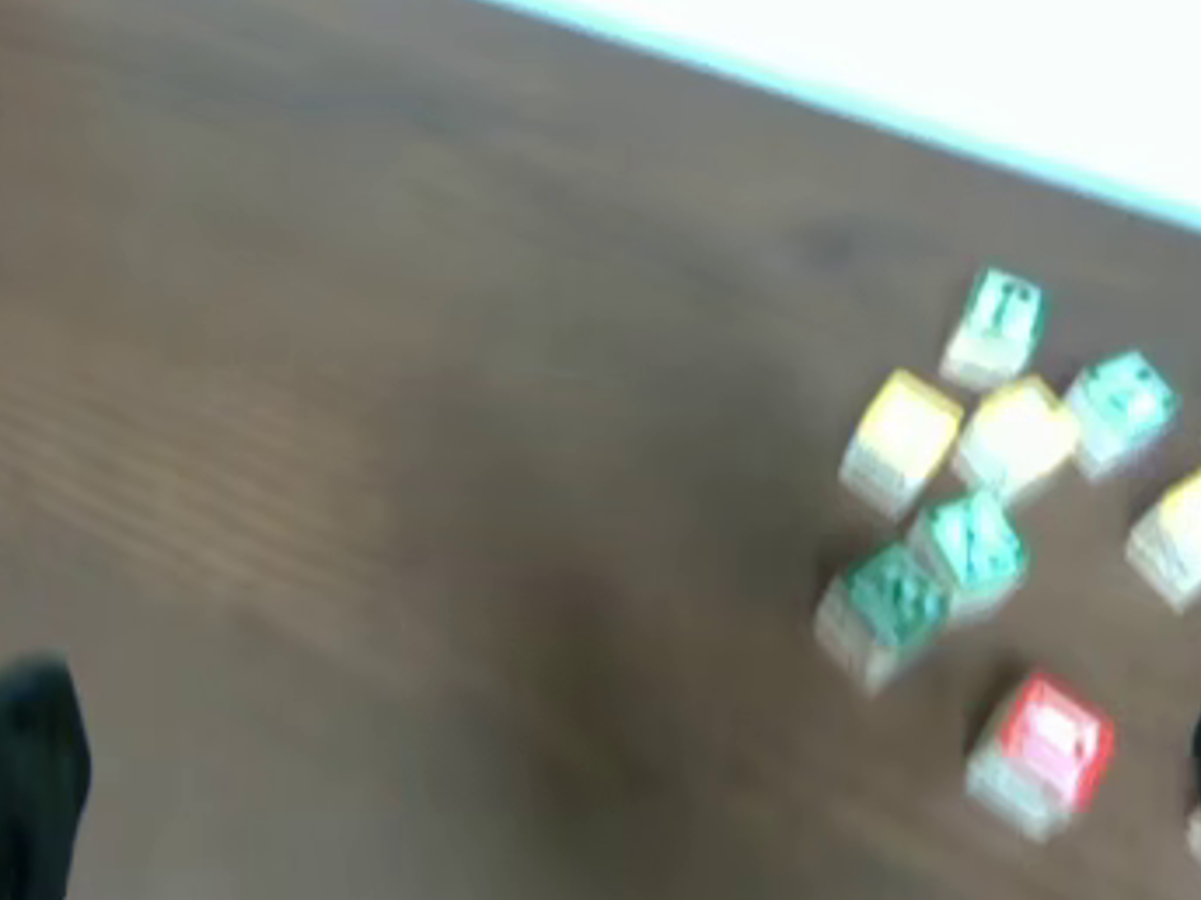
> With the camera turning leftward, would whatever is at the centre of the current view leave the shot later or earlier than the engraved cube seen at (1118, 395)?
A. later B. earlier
A.
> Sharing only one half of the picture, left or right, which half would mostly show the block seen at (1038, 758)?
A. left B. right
B.
